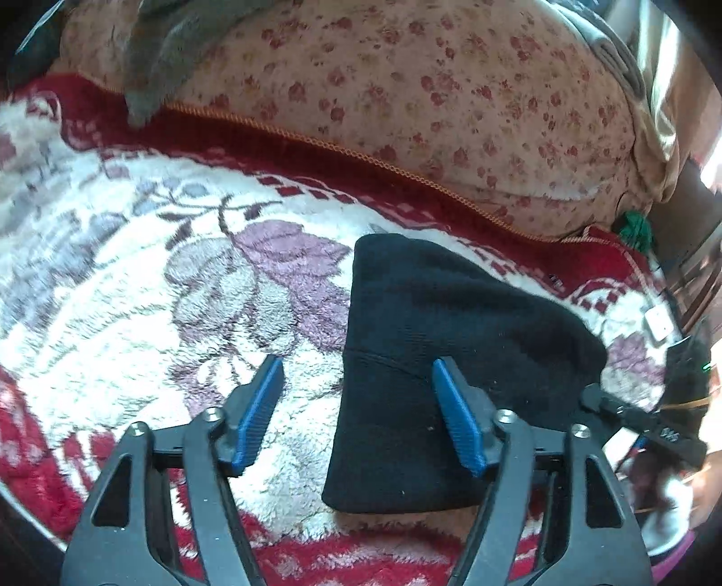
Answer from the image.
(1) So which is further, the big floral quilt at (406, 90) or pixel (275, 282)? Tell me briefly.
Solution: I'd go with the big floral quilt at (406, 90).
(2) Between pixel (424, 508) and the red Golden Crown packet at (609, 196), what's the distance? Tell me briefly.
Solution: The camera can't see the red Golden Crown packet from here.
